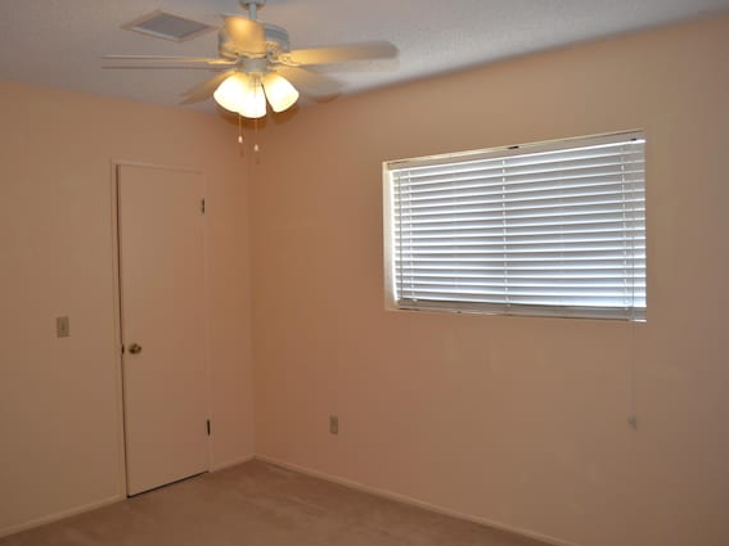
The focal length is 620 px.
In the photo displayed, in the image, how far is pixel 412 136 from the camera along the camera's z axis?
368 cm

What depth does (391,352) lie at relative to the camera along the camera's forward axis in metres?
3.82

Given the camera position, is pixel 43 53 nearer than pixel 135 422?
Yes

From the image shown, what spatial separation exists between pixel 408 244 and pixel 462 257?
390 millimetres

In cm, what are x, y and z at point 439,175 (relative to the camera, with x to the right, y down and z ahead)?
(44, -57, 364)

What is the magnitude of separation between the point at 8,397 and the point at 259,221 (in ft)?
6.53

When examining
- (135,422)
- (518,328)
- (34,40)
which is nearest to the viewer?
(34,40)

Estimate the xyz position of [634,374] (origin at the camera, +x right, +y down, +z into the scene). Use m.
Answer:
(1.27, 0.48, 2.95)

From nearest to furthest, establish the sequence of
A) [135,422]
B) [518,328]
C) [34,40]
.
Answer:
1. [34,40]
2. [518,328]
3. [135,422]

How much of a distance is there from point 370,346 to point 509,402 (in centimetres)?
97

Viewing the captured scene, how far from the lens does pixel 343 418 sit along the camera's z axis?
4068 millimetres

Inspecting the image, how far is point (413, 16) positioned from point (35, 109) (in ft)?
7.48

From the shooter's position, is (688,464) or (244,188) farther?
(244,188)

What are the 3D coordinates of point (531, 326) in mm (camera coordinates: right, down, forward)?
(877, 284, 3263)

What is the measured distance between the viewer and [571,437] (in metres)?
3.13

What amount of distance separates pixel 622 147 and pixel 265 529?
2752 millimetres

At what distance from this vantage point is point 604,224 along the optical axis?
10.0 feet

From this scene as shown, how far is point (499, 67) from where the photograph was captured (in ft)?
10.8

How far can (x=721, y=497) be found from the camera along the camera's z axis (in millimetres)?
2749

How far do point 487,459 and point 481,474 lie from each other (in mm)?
104

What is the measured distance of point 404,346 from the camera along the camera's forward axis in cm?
375

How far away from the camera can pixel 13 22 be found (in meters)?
2.50

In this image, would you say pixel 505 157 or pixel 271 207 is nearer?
pixel 505 157
